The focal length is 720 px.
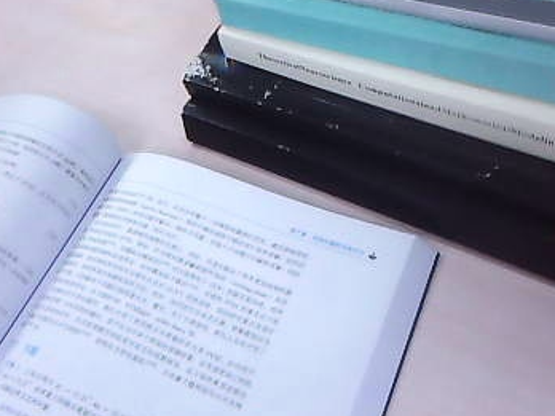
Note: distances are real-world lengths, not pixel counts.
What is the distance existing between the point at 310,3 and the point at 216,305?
0.529 ft

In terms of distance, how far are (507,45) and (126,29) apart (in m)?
0.301

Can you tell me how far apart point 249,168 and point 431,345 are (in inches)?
5.67

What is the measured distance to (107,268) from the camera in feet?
1.262

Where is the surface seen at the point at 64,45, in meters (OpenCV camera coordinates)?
(-0.161, -0.123, 0.531)

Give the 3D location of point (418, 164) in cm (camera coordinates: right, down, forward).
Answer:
(7.0, -2.2, 36.6)

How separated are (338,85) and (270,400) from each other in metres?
0.164

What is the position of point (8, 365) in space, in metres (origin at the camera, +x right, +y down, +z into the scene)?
(-0.134, 0.079, 0.361)

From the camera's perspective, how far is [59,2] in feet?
1.850

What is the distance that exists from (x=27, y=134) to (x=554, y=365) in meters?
0.295

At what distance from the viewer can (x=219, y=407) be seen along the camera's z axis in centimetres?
34.3

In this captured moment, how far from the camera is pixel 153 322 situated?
14.47 inches

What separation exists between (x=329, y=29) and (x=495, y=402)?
0.191 metres

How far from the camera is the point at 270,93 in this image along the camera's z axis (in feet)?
1.319

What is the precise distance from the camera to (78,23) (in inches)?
21.40

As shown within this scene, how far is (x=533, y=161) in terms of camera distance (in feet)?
1.137

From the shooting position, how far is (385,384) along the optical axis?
0.346m

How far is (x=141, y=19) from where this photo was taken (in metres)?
0.532

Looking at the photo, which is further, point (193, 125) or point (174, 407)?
point (193, 125)

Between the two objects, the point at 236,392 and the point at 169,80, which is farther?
the point at 169,80

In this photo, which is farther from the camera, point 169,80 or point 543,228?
point 169,80
